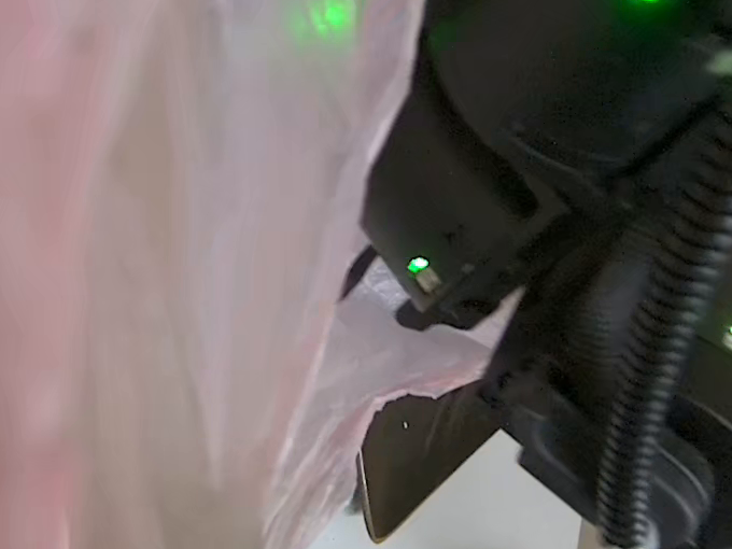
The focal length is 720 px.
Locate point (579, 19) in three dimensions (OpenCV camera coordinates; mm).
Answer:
(33, -37, 111)

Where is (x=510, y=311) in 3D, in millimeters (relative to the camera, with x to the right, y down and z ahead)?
(35, 8, 177)

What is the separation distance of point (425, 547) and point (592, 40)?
0.44 metres

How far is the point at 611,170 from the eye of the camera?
134mm

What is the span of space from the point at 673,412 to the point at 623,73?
0.236 ft

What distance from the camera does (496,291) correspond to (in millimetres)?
166

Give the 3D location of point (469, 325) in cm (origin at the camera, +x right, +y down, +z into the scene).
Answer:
(2.4, 1.1, 17.3)

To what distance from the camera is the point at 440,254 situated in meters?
0.16

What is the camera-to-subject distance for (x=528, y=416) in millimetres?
158

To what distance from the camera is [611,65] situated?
0.11 metres

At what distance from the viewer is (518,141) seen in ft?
0.44

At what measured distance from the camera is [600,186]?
0.14 m

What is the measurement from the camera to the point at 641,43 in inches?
4.28

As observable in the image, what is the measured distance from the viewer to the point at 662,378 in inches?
5.26
